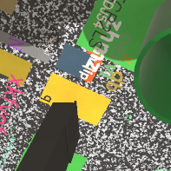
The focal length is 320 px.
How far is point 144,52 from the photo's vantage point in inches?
6.77

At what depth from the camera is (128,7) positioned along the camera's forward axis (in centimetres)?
26.7

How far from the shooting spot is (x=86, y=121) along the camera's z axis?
1.088ft

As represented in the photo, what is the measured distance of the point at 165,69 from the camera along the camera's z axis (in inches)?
9.16
